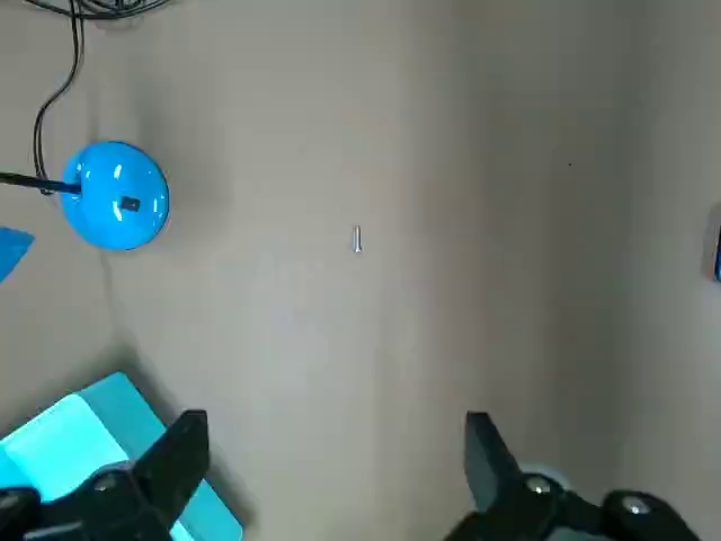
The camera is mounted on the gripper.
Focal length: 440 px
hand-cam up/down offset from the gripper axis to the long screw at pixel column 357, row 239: 4.5 cm up
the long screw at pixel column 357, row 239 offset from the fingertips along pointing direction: 43.8 cm
